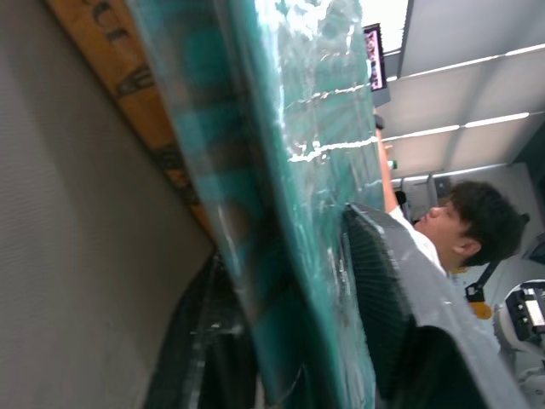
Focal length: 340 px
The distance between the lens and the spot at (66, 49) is 91 millimeters.
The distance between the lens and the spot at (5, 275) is 70 millimeters.
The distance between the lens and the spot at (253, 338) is 64 millimeters.
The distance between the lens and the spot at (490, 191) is 871 millimeters.
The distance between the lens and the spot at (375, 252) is 72 millimeters.
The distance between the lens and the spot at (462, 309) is 61 millimeters.
